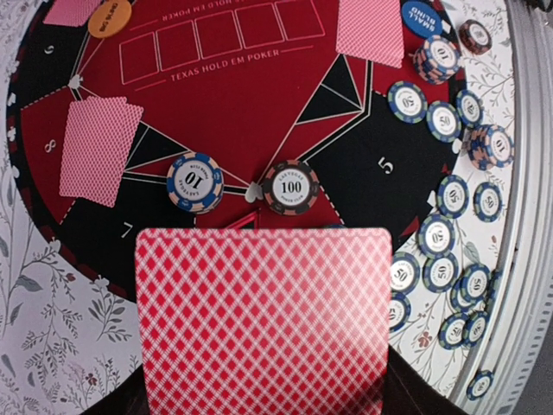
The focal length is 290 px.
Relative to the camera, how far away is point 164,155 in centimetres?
22.2

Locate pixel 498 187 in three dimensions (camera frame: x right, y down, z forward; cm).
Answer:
(22.6, -1.6, 23.7)

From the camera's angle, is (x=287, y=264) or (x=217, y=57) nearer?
(x=287, y=264)

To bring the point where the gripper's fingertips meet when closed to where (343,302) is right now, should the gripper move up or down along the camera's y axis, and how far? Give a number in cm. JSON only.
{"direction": "up", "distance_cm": 2.8}

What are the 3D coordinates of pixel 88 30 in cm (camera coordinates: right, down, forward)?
(-18.5, -17.2, 21.9)

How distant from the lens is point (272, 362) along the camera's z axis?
62 millimetres

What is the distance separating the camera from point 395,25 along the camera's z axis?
232mm

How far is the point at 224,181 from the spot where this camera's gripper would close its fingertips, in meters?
0.15

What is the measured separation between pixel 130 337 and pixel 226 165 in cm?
17.3

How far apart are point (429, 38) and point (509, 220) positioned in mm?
197

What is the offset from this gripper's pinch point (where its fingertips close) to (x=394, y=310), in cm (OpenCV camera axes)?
(10.2, 3.9, 13.2)

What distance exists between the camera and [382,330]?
0.07 meters

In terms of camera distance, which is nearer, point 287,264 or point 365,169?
point 287,264

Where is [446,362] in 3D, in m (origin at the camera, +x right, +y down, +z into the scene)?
(0.174, 0.160, 0.233)

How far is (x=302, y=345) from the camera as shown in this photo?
64 mm

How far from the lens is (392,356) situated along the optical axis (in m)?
0.07

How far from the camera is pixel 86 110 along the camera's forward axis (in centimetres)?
21.8

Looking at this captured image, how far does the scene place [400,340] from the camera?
0.755ft

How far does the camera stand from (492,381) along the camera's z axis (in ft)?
0.76

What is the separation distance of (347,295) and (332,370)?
20mm

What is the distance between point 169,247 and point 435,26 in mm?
315

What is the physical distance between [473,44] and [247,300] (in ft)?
1.08

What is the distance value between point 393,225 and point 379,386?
18.0 cm

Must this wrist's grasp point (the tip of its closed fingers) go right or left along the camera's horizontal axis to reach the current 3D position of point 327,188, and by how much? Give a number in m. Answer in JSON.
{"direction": "right", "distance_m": 0.042}

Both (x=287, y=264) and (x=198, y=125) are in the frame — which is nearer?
(x=287, y=264)
